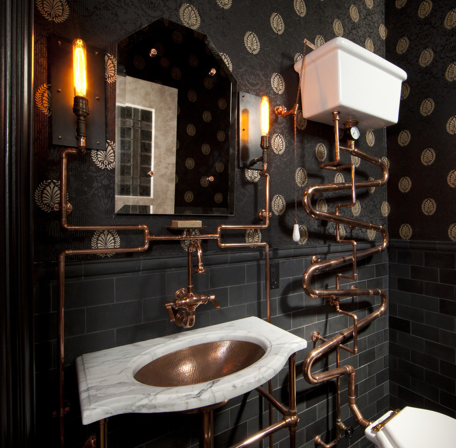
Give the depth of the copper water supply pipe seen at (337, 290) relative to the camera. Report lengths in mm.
~1490 mm.

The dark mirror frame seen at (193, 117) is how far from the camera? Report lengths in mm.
~1287 mm.

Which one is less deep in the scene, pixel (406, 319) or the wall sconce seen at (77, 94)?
The wall sconce seen at (77, 94).

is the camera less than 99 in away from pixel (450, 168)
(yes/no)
Yes.

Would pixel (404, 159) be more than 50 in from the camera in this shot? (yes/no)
Yes.

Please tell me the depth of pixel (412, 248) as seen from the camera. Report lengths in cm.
~183.9 cm.

